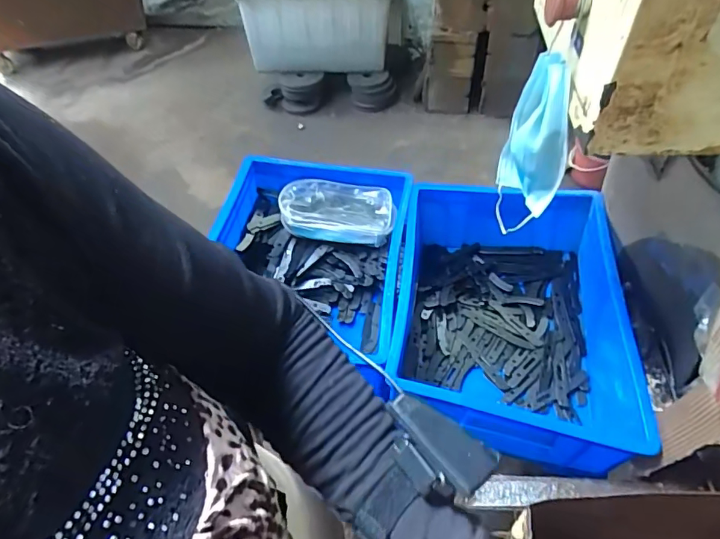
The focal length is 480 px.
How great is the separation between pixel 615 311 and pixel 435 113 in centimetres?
165.3

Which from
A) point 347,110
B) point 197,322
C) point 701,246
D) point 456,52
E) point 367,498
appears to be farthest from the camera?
point 347,110

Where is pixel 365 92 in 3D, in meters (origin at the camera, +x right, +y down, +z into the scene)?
(0.023, -0.787, 2.114)

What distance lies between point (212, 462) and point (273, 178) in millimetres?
695

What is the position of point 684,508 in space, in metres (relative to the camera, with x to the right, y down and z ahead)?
(0.269, 0.198, 0.395)

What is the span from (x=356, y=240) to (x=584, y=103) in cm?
44.5

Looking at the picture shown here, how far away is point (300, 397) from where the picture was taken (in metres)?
0.32

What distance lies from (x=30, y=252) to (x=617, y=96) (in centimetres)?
39.6

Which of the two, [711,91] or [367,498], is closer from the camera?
[367,498]

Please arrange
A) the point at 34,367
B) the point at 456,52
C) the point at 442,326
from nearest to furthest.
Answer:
the point at 34,367, the point at 442,326, the point at 456,52

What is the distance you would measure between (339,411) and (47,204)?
8.09 inches

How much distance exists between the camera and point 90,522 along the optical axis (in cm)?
17.6

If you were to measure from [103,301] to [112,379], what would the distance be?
3.7 centimetres

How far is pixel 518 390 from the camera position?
0.68 meters

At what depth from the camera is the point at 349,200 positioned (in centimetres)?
83.7

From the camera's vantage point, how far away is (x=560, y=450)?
1.797ft

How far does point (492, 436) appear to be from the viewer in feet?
1.84

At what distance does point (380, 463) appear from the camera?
11.56 inches

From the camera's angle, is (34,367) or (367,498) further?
(367,498)

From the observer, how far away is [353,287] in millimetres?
798

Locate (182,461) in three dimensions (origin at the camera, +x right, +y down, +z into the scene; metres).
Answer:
(-0.079, 0.086, 0.212)

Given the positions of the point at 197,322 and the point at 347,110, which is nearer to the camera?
the point at 197,322

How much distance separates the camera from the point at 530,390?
673 mm
